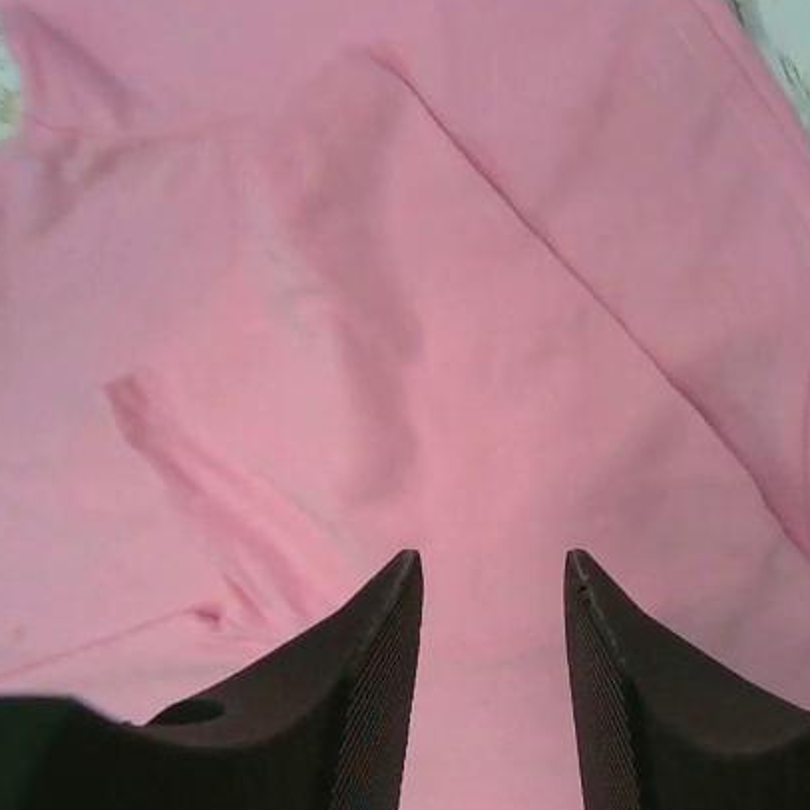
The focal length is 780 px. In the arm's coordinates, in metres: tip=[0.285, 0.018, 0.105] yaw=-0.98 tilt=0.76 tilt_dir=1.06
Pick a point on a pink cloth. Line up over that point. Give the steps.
Pink cloth: pixel (335, 273)
Where the gripper would land: (620, 469)
Offset right in the picture: about -0.098 m
Offset up in the picture: about 0.059 m
Picture right, in the arm's axes = (cos(yaw), sin(yaw)) = (cos(-0.98), sin(-0.98)) = (0.557, -0.830)
Picture up, in the arm's axes = (-sin(yaw), cos(yaw)) = (0.830, 0.557)
Move = offset right * picture right + offset up * picture up = -0.098 * (0.557, -0.830) + 0.059 * (0.830, 0.557) = (-0.006, 0.114) m
Target = tip + move = (0.285, 0.018) + (-0.006, 0.114) = (0.279, 0.132) m
Distance to move = sqrt((-0.006)^2 + 0.114^2) = 0.114 m
Already lined up (within 0.02 m)? 0.114 >= 0.02, so no
